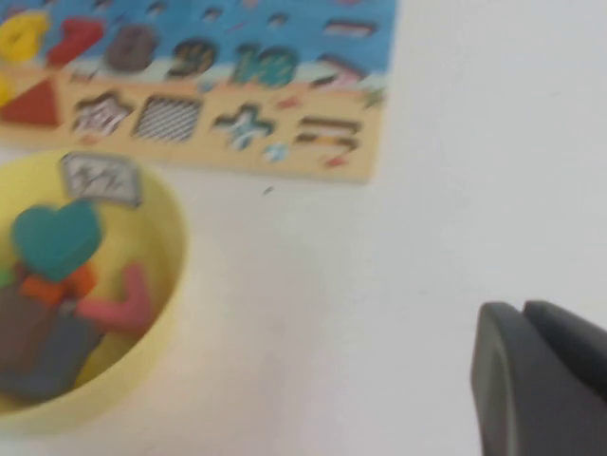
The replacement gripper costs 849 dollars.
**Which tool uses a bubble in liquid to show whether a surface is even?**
A spirit level.

**Work out which of the spot at pixel (66, 199) and the spot at pixel (428, 100) is closer to the camera.**
The spot at pixel (66, 199)

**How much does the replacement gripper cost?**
The replacement gripper costs 849 dollars.

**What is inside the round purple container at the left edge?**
The container is yellow; it holds colorful puzzle pieces.

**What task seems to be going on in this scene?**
The gripper seems to be sorting pieces for a shape and number puzzle board.

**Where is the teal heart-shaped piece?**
The teal heart-shaped piece is in the yellow bowl.

